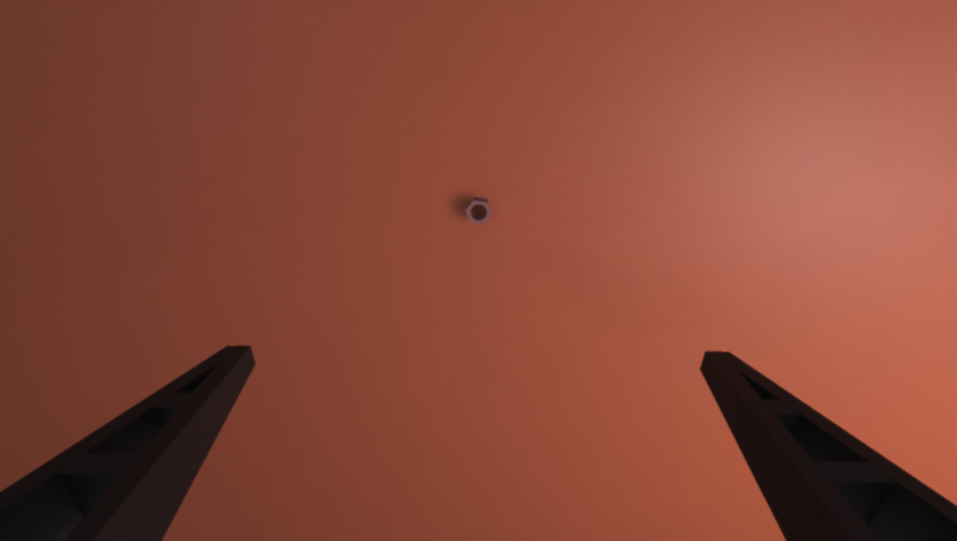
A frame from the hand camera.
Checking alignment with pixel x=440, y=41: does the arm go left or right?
left
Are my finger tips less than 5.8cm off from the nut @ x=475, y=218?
nope
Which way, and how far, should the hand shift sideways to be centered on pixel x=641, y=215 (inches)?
right: 2.7in
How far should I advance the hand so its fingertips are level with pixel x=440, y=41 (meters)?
0.116m
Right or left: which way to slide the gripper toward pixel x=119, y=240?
left
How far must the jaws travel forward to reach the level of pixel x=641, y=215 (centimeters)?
11.1cm
